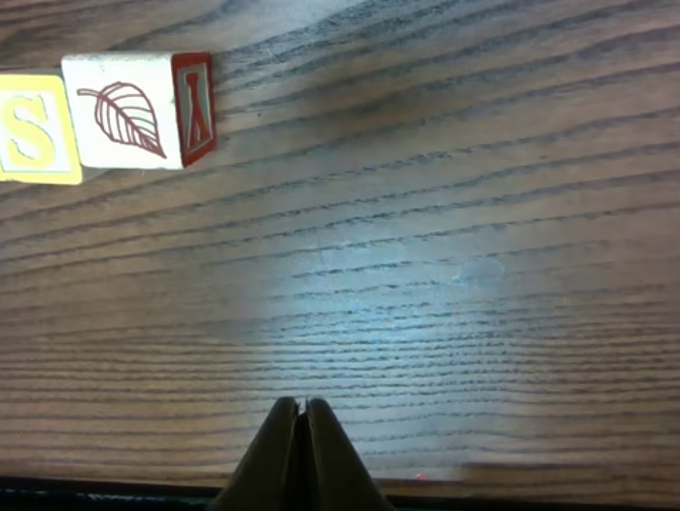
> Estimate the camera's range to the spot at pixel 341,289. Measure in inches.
6.6 inches.
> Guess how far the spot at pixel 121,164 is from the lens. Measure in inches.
4.9 inches.
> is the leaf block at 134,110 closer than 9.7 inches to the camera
Yes.
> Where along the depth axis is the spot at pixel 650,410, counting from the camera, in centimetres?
17.8 centimetres.
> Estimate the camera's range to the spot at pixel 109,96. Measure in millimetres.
115 millimetres.
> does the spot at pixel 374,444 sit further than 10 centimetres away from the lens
Yes.
